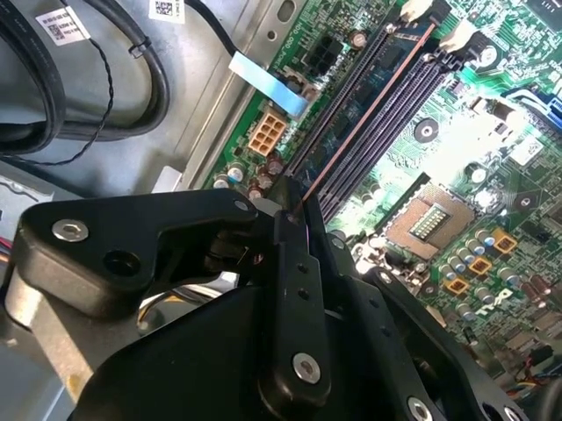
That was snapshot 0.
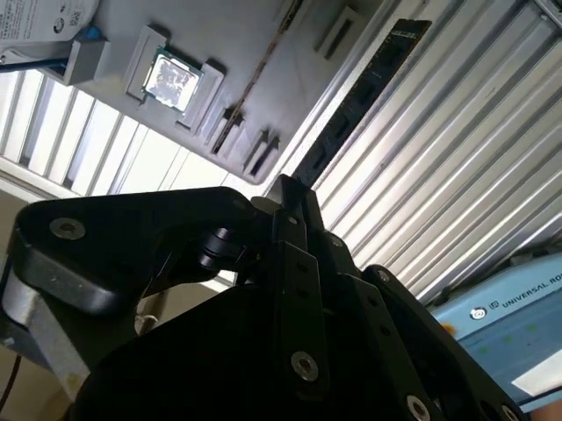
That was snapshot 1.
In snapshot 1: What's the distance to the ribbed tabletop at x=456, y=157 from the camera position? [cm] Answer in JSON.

{"answer_cm": 31}

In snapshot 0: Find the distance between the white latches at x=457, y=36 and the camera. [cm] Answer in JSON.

{"answer_cm": 13}

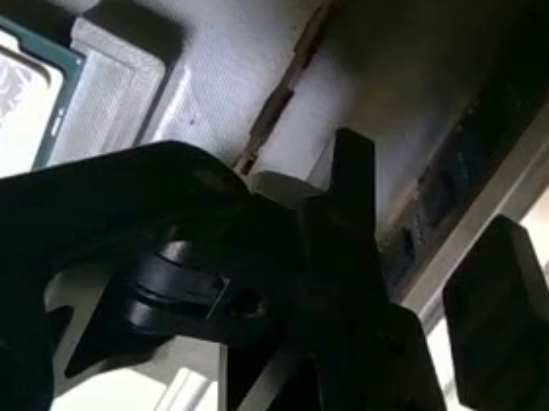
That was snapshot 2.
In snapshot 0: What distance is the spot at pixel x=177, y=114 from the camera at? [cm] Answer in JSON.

{"answer_cm": 18}

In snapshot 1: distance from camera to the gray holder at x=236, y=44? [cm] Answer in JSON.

{"answer_cm": 26}

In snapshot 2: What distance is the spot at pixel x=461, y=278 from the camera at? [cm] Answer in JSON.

{"answer_cm": 14}

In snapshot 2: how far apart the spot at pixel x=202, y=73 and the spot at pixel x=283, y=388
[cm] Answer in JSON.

{"answer_cm": 8}

